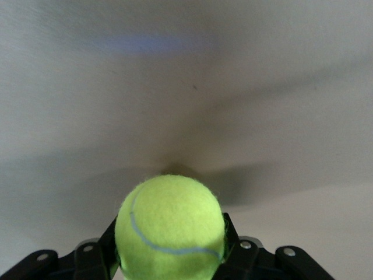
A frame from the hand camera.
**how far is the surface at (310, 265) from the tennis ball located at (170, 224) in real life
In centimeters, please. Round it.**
Around 6 centimeters.

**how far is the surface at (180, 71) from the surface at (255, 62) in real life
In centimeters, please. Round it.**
Around 4 centimeters.

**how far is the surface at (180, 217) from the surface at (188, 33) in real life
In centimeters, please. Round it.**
Around 9 centimeters.

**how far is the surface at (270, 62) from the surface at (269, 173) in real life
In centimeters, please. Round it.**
Around 8 centimeters.

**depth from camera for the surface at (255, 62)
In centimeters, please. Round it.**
Depth: 11 centimeters.

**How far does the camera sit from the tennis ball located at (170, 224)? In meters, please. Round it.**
The camera is 0.11 meters from the tennis ball located at (170, 224).

